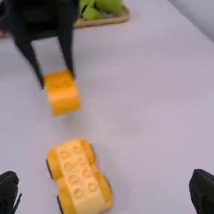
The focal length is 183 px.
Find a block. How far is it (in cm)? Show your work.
Position in the image: (62, 93)
Opposite edges: (47, 96), (77, 88)
Apparent span = √((77 - 47)² + (96 - 88)²) = 31 px
Real span ≈ 3.2 cm
Distance = focal length × real span / apparent span = 183 × 3.2 / 31 = 18.9 cm
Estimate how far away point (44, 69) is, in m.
0.36
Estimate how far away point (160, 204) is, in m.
0.23
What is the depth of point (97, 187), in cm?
19.7
